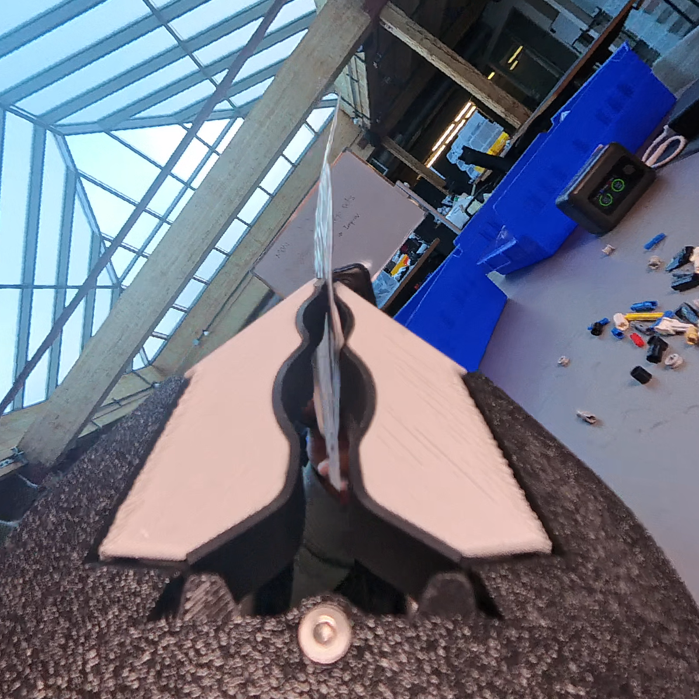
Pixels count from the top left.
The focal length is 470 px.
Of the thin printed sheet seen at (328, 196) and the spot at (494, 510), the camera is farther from the thin printed sheet seen at (328, 196).
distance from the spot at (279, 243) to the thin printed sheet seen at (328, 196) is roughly 263 centimeters
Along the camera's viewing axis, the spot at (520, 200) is 61 centimeters out.
